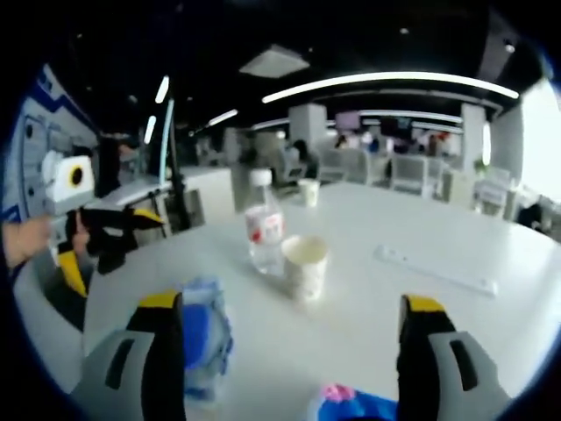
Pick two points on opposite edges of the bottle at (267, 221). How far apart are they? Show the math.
Physical span ~ 5.9 cm
Opposite edges: (247, 224), (283, 220)
Span in pixels = sqrt((283 - 247)**2 + (224 - 220)**2) = 36 px
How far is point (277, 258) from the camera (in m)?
0.322
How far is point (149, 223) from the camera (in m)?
0.201
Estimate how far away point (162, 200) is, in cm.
136.6
